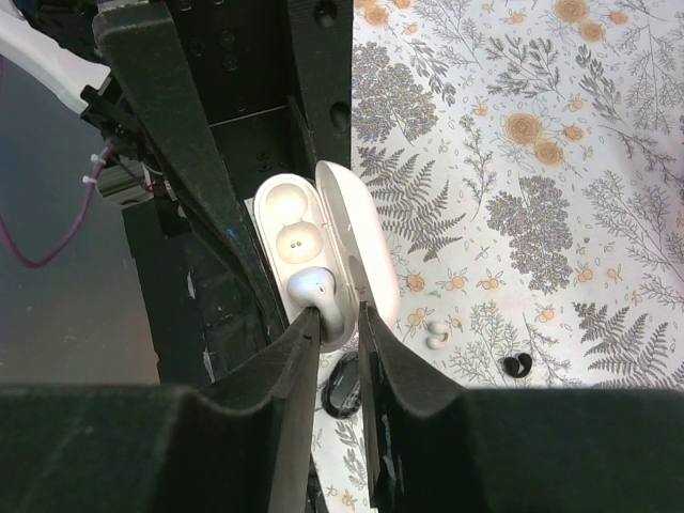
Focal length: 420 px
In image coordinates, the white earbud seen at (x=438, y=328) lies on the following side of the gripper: right.
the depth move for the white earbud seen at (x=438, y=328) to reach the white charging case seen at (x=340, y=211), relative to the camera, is closer
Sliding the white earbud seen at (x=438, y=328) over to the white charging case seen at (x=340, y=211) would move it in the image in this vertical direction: up.
